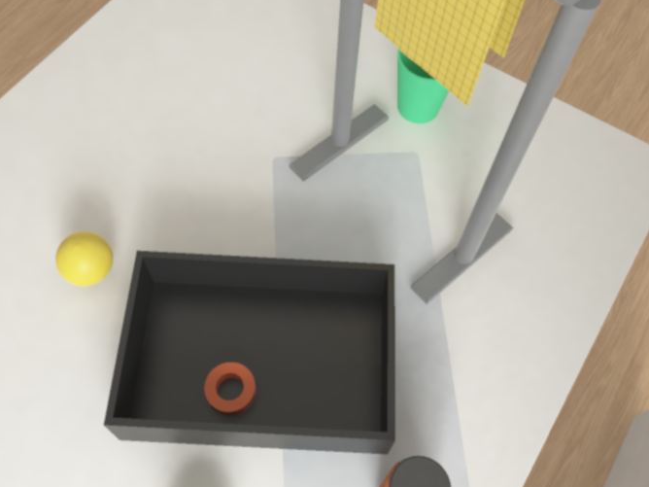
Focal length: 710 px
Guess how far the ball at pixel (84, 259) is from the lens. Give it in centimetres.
82.9 centimeters.

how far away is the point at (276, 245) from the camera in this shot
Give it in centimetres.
Approximately 91.4 centimeters.

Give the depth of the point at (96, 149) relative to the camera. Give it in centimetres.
The depth is 97.3 centimeters.

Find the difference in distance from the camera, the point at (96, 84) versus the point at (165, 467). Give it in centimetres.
It's 23.7 centimeters deeper.

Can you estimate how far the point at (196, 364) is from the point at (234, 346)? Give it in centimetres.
About 4.8 centimeters.

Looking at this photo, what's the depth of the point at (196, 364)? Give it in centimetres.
I'd say 83.7 centimeters.

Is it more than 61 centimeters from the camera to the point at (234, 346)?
yes

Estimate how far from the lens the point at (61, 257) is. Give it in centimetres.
That's 83.3 centimeters.

